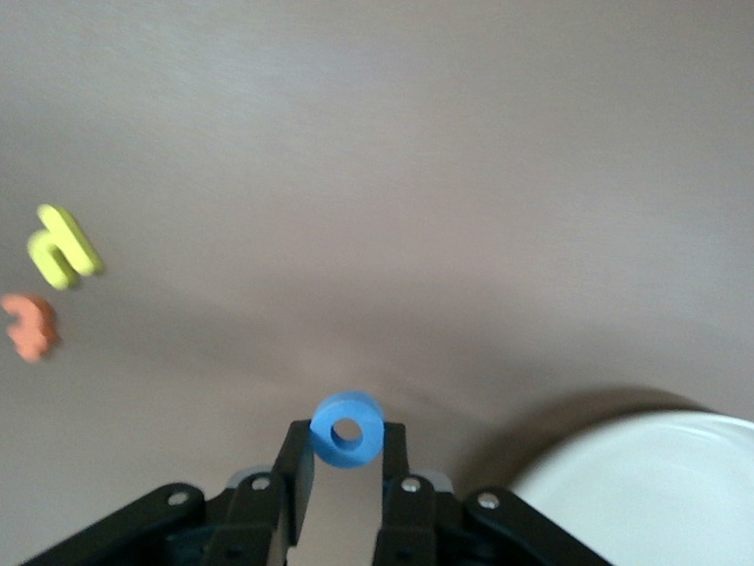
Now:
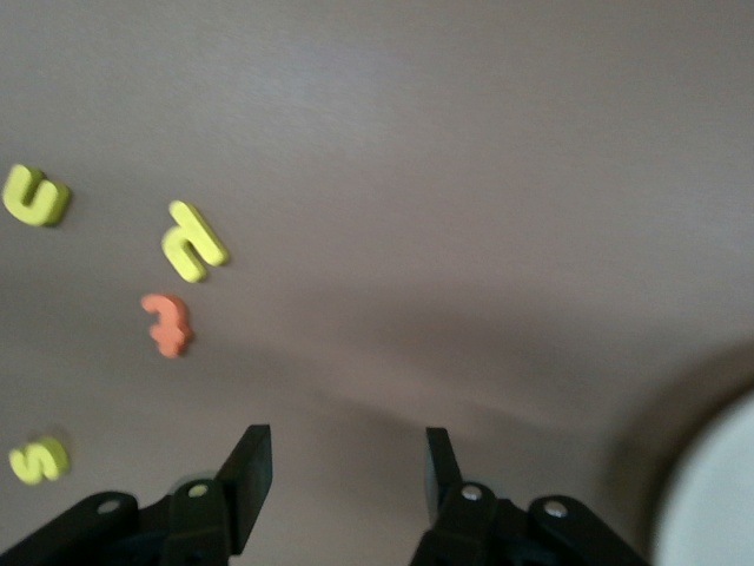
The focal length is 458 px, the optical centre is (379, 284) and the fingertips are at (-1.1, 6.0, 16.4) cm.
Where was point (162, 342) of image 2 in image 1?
[23, 344]
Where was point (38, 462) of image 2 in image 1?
out of view
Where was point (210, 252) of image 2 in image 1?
[80, 261]
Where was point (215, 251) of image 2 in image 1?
[86, 261]
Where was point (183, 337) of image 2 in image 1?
[47, 341]
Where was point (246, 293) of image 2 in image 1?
[117, 303]
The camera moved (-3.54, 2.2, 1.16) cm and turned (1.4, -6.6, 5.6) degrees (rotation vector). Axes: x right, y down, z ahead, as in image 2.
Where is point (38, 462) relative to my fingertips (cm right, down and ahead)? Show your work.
In image 1: out of view, so can't triangulate
Depth by eye ≈ 23.7 cm
Right of the camera ≈ -17.9 cm
Down from the camera ≈ 9.3 cm
Offset = (right, down, depth) - fingertips = (-17.9, 9.3, 23.7) - (-1.1, 6.0, 16.4) = (-16.8, 3.3, 7.3) cm
Between the fingers? no
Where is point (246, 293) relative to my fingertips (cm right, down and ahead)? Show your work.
In image 1: (117, 303)
Lens distortion: small
Without the rotation = (117, 303) rotated by (-1.4, 6.6, -5.6) degrees = (186, 334)
Disparity in x = 186 - 246 = -60 px
Pixels from centre = 186 - 379 = -193 px
Depth = (focal length × move right - pixels from centre × move ahead) / disparity = (458 × (-3.54) - (-193) × 1.16) / (-60) = (-1621.32 - (-223.88)) / (-60) = -1397.44 / (-60) = 23.3 cm
Right of the camera = (x - centre x) × depth / focal length = (246 - 379) × 23.3 / 458 = -6.8 cm
Down from the camera = (y - centre y) × depth / focal length = (293 - 284) × 23.3 / 458 = 0.5 cm
Offset = (right, down, depth) - fingertips = (-6.8, 0.5, 23.3) - (-1.1, 6.0, 16.4) = (-5.7, -5.5, 6.9) cm
Between the fingers? no
